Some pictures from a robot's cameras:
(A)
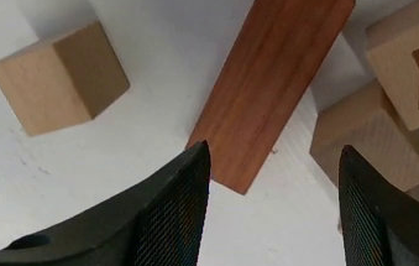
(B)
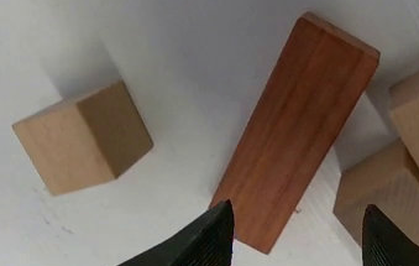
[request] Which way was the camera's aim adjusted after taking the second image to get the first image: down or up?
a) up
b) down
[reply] b
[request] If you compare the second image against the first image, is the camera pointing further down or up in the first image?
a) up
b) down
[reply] b
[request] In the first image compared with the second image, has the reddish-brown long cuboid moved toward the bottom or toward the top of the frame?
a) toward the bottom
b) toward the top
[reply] b
